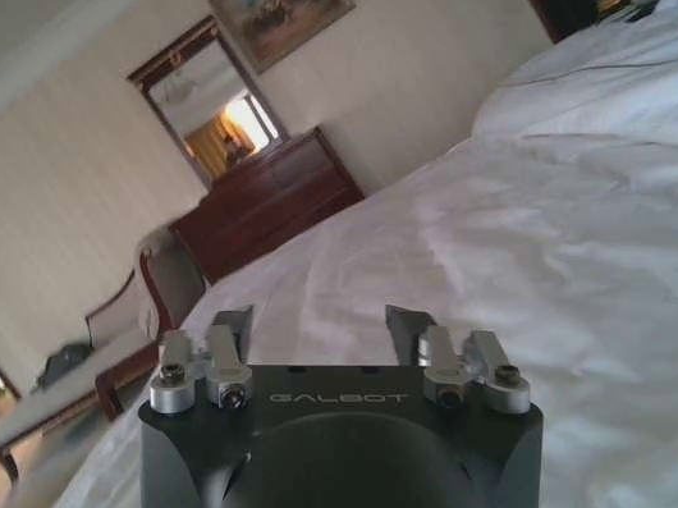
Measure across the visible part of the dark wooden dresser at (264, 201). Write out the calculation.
Real size ~ 112.5 cm
Edges: (185, 246), (338, 160)
Size in pixels = sqrt((338 - 185)**2 + (246 - 160)**2) = 176 px
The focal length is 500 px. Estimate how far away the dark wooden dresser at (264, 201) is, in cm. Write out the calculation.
Distance = focal length * real size / size in pixels = 500 * 112.5 / 176 = 319.6 cm
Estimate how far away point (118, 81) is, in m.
3.534
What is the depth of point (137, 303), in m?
3.698
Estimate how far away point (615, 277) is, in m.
0.493
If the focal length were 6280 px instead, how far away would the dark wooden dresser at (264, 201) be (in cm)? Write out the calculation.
Distance = focal length * real size / size in pixels = 6280 * 112.5 / 176 = 4014.2 cm
